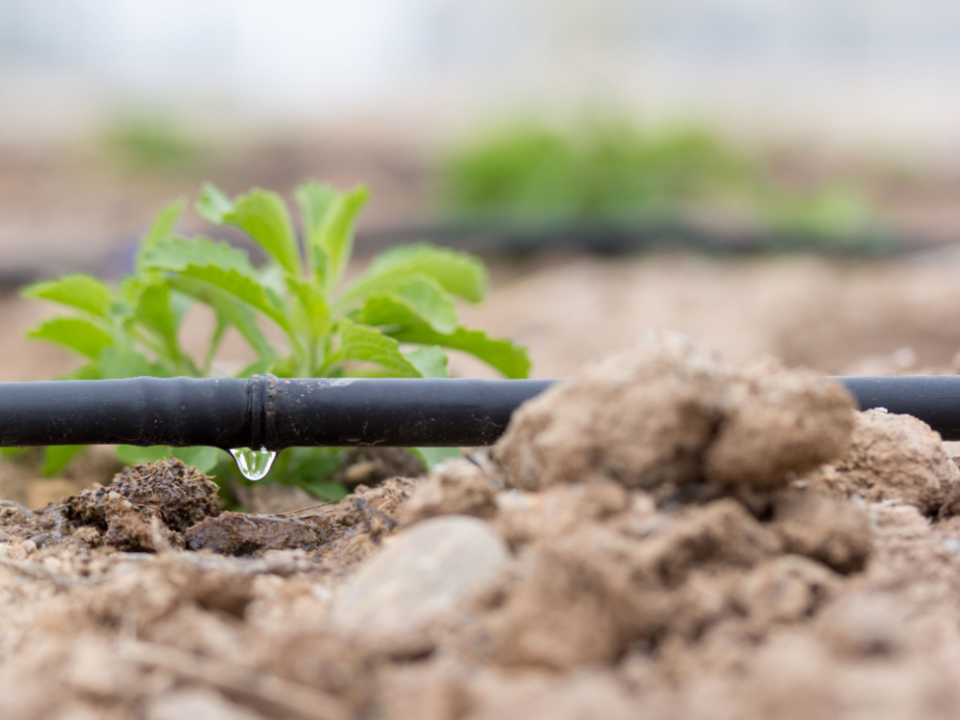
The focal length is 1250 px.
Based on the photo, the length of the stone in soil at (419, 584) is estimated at 33 millimetres.
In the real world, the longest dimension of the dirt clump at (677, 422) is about 66 millimetres.
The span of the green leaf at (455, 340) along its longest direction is 49 millimetres.
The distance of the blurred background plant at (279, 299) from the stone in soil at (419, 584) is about 139 millimetres.
